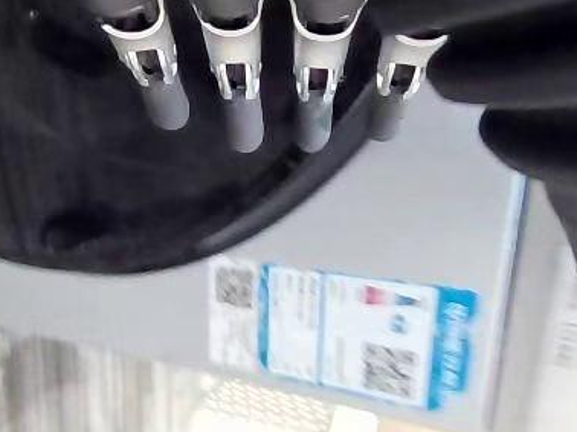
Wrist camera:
Tip to tip, the blue-and-white sticker measures about 14.8 cm.
The distance between the lens and the blue-and-white sticker is 25.6 cm.
Measured across, the blue-and-white sticker comes to 6.6 cm.
